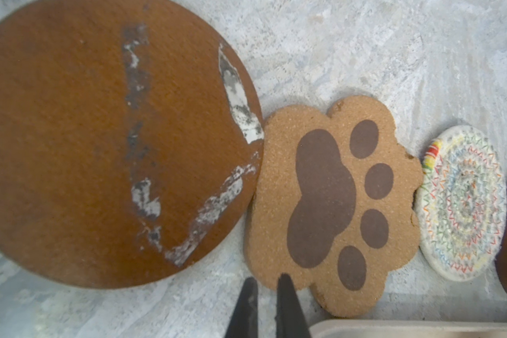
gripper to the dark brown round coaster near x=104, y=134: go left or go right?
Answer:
left
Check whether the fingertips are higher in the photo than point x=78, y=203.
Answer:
no
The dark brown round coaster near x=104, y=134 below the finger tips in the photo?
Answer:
no
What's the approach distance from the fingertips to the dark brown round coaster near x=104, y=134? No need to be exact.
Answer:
0.03 metres
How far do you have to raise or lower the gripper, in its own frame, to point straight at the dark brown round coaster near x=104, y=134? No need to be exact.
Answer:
up 0.04 metres
